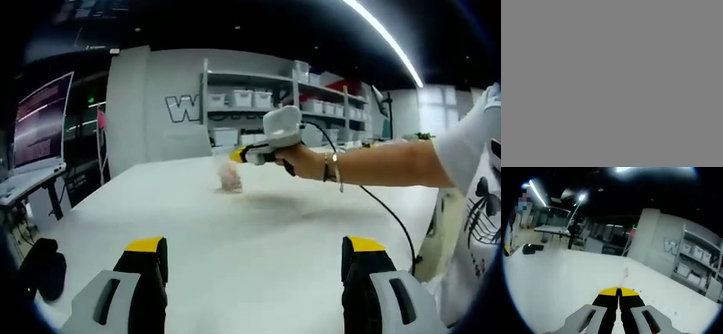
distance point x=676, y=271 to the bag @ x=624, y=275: 204 centimetres
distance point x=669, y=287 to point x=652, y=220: 252 centimetres
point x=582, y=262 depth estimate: 38 centimetres
